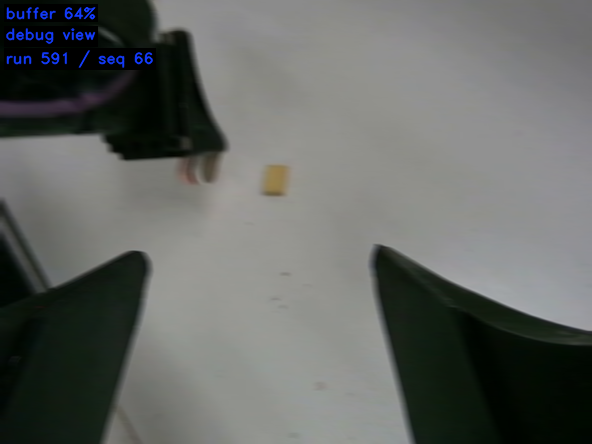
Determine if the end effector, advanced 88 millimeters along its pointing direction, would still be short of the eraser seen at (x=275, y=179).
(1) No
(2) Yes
(2)

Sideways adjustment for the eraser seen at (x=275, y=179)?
Right: 8 millimeters.

